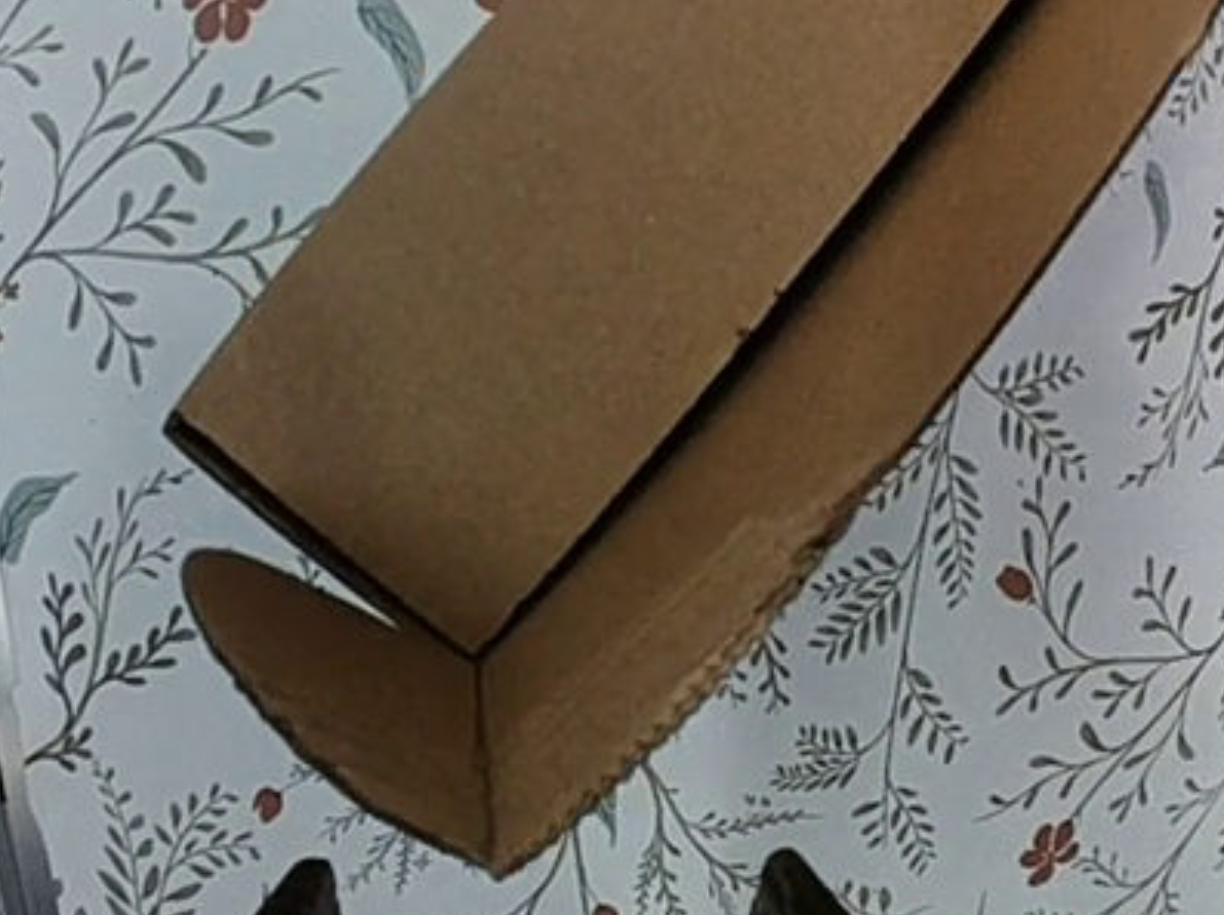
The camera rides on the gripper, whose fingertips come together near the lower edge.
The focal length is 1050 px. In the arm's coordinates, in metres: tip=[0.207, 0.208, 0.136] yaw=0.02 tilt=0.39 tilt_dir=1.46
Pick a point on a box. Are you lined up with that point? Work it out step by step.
Box: at (578, 263)
Spot straight below the gripper: (507, 582)
Gap right in the image ≈ 0.007 m
Gap up in the image ≈ 0.063 m
Image right, in the arm's axes = (cos(yaw), sin(yaw)) = (cos(0.02), sin(0.02)) = (1.000, 0.020)
Image up, in the arm's axes = (-sin(yaw), cos(yaw)) = (-0.020, 1.000)
Move = gap right × image right + gap up × image up = 0.007 × (1.000, 0.020) + 0.063 × (-0.020, 1.000) = (0.006, 0.063) m
Goal = tip + move = (0.207, 0.208) + (0.006, 0.063) = (0.213, 0.271) m
Distance to move = √(0.006² + 0.063²) = 0.063 m
Lined up (within 0.02 m)? 0.063 ≥ 0.02, so no
